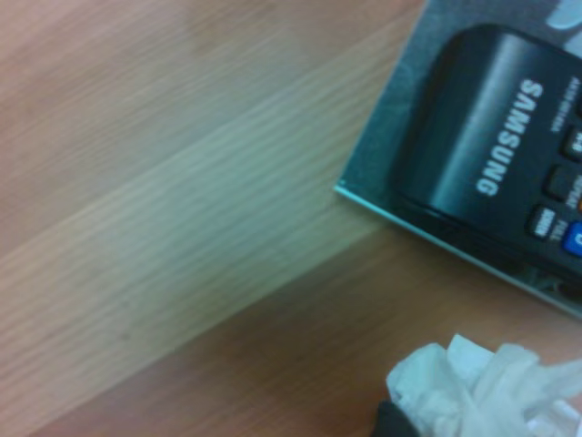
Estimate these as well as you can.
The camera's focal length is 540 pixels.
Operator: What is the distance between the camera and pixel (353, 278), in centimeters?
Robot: 15.0 cm or so.
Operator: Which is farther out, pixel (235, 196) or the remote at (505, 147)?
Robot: Probably pixel (235, 196).
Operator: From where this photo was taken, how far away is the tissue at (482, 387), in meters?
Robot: Looks like 0.141 m.
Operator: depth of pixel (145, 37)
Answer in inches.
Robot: Depth: 5.8 in.
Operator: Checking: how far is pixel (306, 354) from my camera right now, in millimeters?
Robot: Roughly 150 mm from the viewpoint.
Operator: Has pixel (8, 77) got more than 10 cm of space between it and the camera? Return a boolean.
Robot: true
